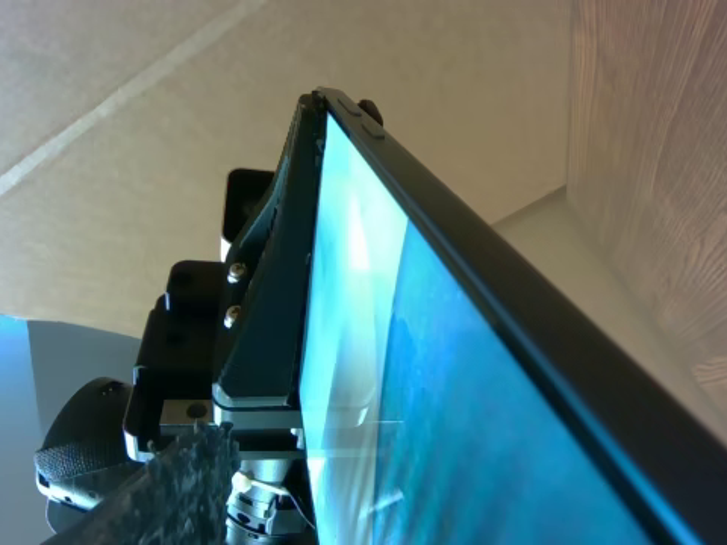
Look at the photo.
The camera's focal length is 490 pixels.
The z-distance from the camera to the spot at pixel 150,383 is 16.5 cm.
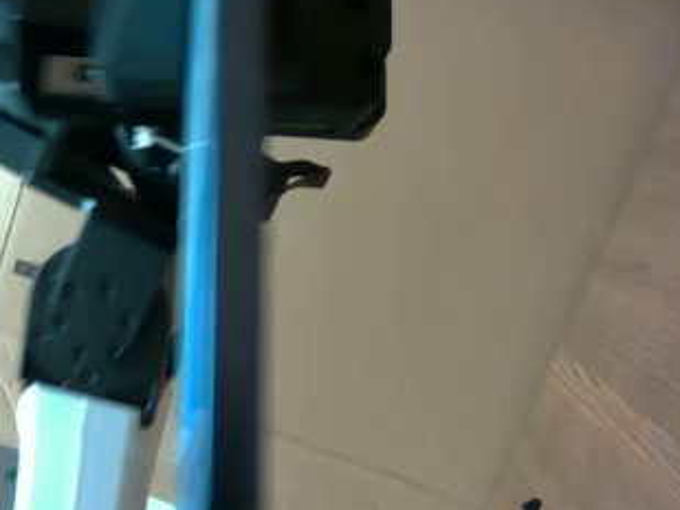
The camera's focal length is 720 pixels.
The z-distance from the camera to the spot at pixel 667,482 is 60.1 cm.
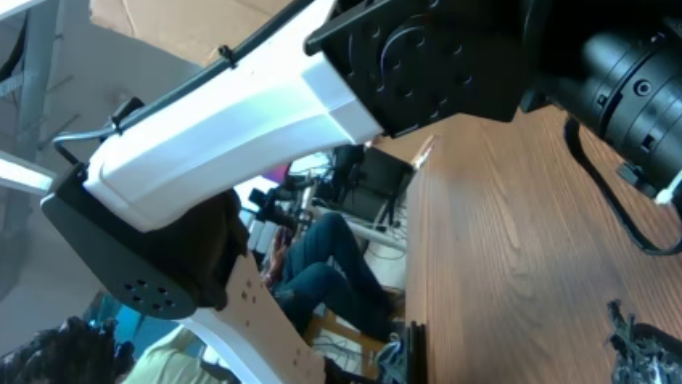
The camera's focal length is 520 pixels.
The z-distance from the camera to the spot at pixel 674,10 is 17.3 cm.
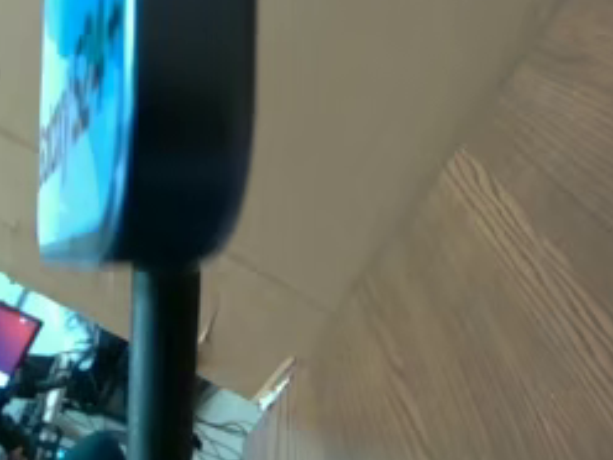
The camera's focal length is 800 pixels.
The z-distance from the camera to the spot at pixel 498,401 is 56.4 cm.
